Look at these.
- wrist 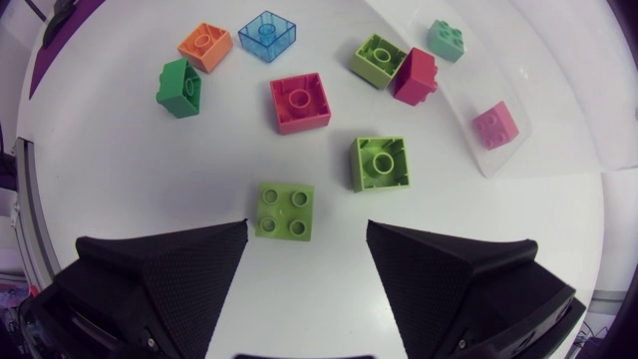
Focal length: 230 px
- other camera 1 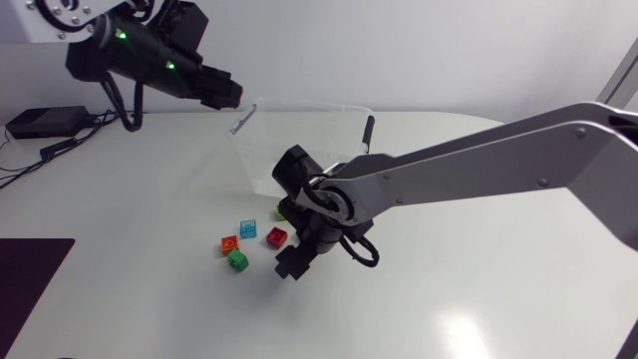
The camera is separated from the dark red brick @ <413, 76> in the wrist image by 5.2 inches.
